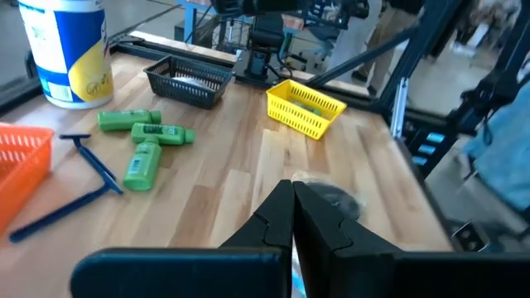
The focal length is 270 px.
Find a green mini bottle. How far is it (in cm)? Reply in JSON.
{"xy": [138, 180], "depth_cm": 35.0}
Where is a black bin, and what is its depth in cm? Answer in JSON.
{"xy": [201, 96], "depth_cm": 54.1}
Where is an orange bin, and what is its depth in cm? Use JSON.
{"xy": [25, 141], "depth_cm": 33.5}
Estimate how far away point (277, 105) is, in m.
0.568
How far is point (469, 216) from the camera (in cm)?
189.3
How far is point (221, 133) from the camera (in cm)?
50.9
